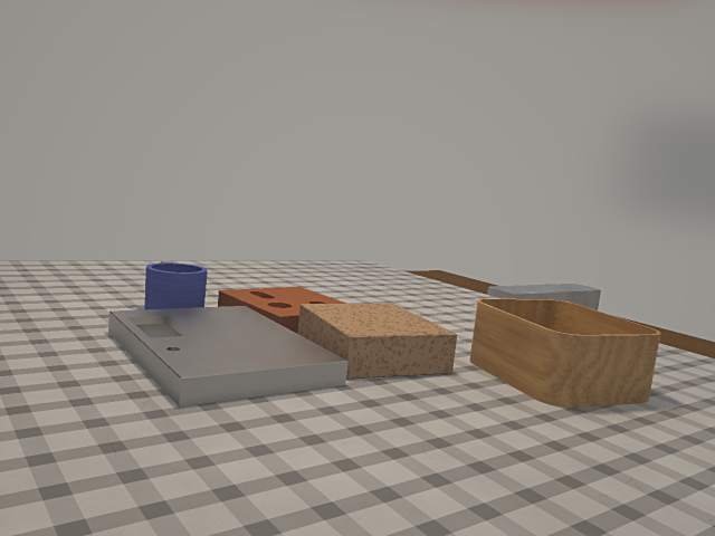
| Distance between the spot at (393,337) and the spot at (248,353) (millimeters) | 101 |
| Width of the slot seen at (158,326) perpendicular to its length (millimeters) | 29 |
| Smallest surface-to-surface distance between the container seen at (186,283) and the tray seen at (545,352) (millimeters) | 236 |
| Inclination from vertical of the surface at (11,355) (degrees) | 90 |
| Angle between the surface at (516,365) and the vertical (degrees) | 0 |
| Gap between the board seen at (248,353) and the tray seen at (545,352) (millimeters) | 122 |
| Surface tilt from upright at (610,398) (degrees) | 0 |
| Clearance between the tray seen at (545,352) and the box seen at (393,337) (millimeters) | 31 |
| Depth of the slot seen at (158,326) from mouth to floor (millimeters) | 6 |
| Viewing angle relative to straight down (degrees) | 82 |
